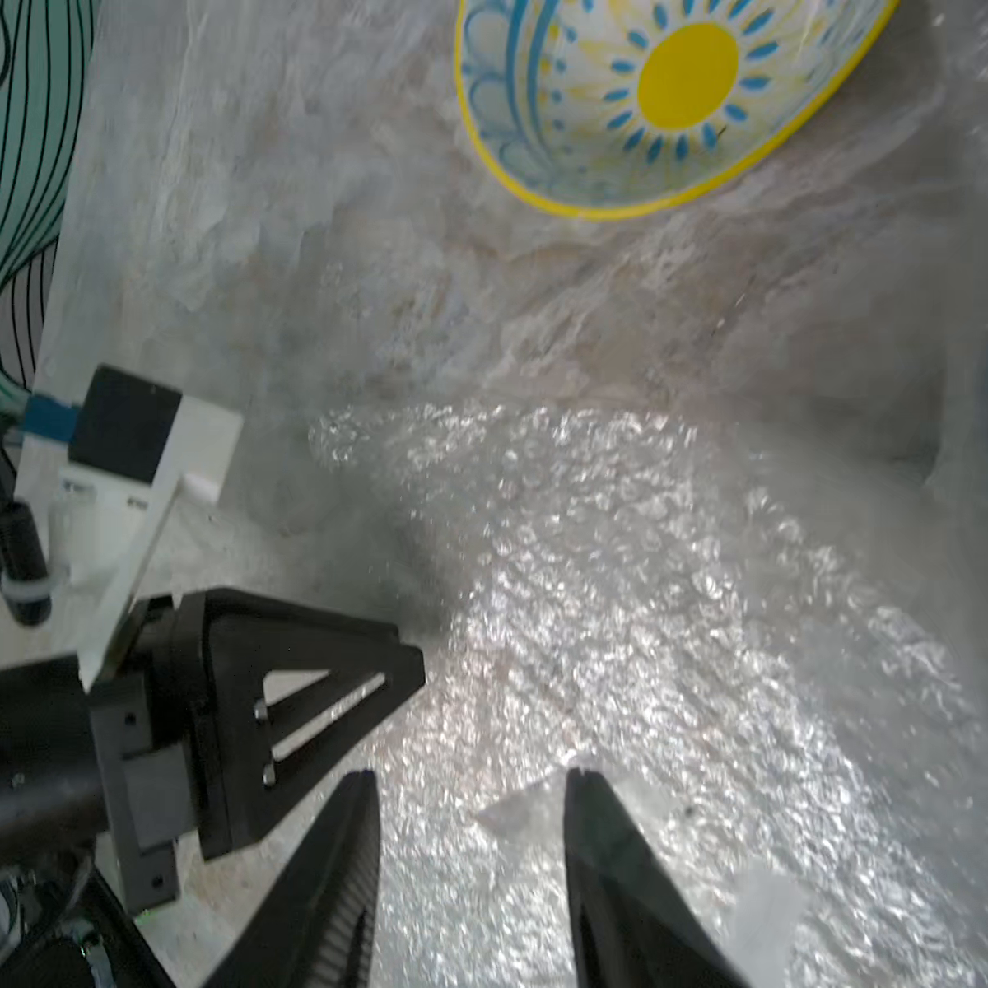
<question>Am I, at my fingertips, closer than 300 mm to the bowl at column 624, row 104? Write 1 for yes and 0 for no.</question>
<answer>1</answer>
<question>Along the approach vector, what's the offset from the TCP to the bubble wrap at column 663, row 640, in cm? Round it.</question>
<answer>9</answer>
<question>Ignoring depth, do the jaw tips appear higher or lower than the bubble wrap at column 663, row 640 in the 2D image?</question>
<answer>lower</answer>
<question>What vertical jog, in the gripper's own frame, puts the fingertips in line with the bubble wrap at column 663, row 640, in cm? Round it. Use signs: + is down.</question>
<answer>4</answer>
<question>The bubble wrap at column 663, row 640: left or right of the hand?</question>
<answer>right</answer>
